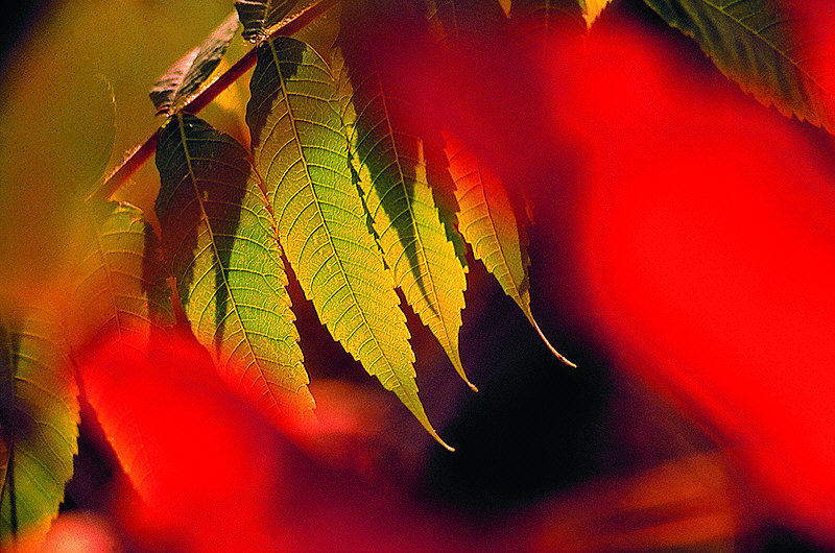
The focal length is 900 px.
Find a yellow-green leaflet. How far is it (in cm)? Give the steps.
Location: (325, 213)
Endpoints: (265, 44), (440, 441)
Apparent size = sqrt((440 - 265)^2 + (441 - 44)^2) = 434 px
Real size: about 9.6 cm
Distance from the camera = focal length * real size / apparent size = 900 * 9.6 / 434 = 19.9 cm
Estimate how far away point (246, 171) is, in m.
0.20
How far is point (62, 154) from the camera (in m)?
0.22
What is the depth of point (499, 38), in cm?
19.7
